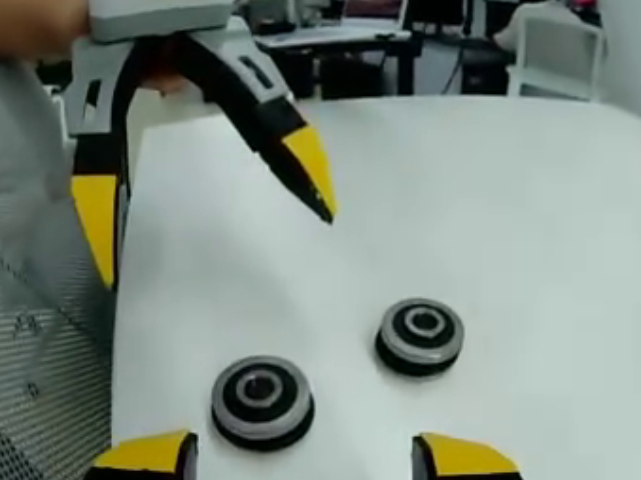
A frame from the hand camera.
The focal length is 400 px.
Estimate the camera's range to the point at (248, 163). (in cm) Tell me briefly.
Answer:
Around 40.9cm.
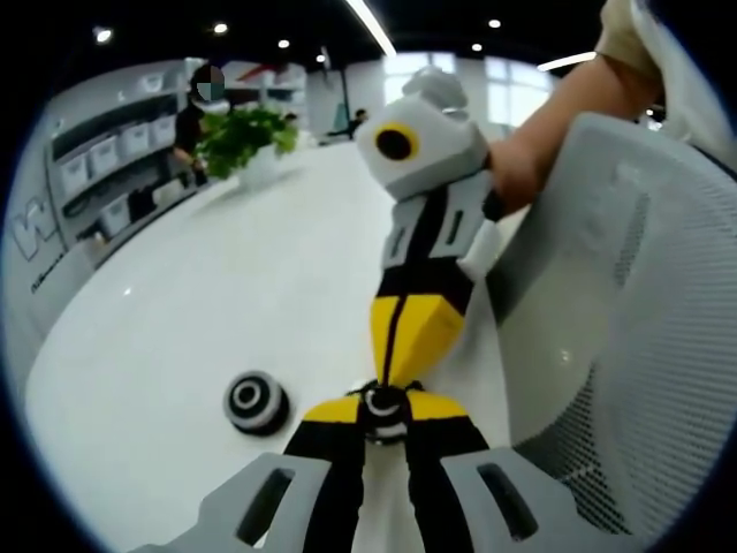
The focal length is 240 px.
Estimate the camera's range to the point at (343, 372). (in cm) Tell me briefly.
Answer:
Around 16.0cm.
